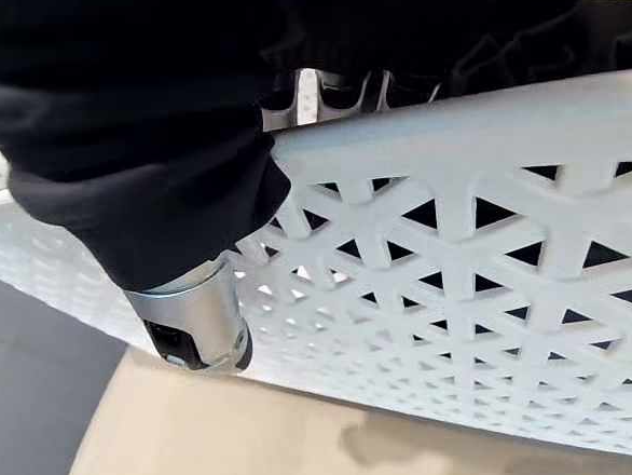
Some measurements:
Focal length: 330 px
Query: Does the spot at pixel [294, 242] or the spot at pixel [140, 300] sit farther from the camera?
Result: The spot at pixel [294, 242]
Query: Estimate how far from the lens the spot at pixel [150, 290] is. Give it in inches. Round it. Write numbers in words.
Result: Three inches
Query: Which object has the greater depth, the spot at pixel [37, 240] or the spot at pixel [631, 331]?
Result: The spot at pixel [37, 240]
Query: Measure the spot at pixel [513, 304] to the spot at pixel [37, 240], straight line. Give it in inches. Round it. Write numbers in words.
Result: Seven inches
